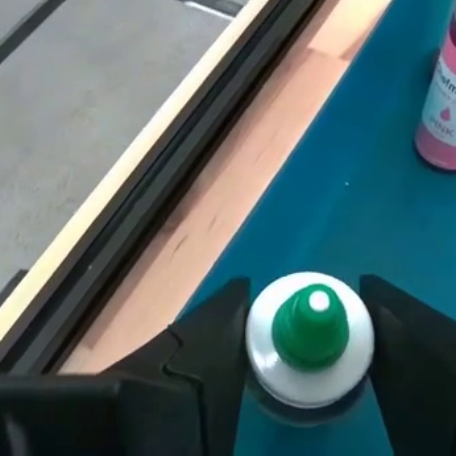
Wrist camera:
If something struck the green-topped food coloring bottle near (309, 327) on its left as seen in the photo, would the green-topped food coloring bottle near (309, 327) move toward the edge or the middle of the frame?
=> the edge
Which side of the frame should the arm head for if it wants to avoid the green-topped food coloring bottle near (309, 327): left or right?
=> left
